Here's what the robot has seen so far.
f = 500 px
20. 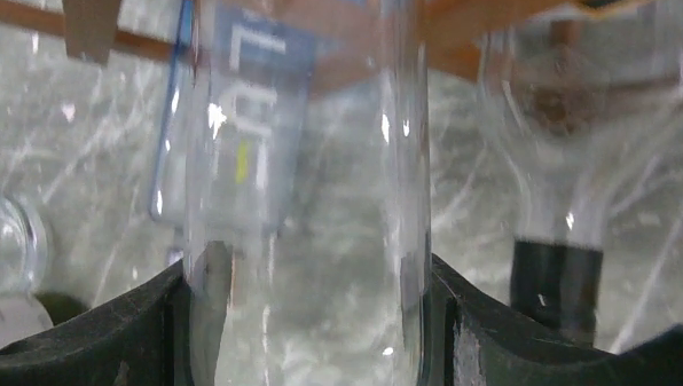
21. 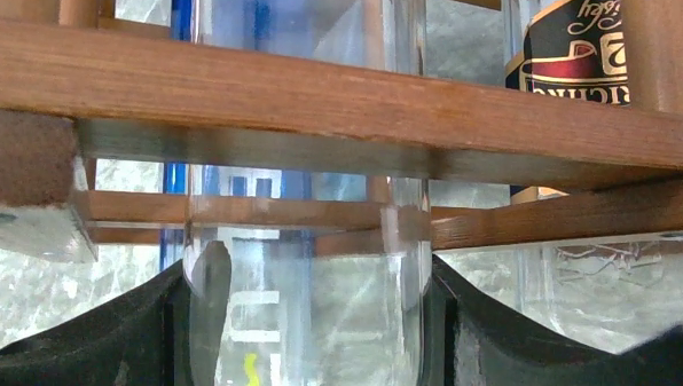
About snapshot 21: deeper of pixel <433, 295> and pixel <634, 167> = Pixel <433, 295>
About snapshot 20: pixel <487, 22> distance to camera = 15.0 cm
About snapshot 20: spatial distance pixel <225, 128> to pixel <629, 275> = 21.4 cm
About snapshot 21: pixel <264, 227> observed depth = 9.1 cm
